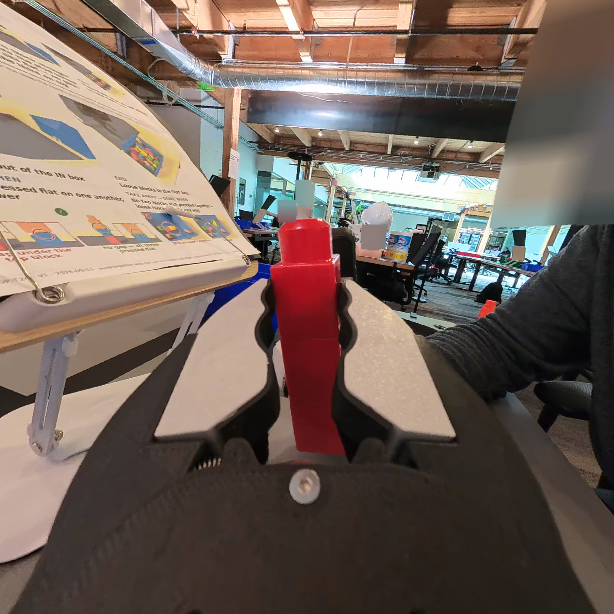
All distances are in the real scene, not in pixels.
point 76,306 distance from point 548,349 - 53 cm
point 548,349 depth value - 37 cm
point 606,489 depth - 36 cm
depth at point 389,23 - 320 cm
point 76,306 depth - 14 cm
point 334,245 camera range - 25 cm
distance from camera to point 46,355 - 18 cm
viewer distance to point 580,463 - 137 cm
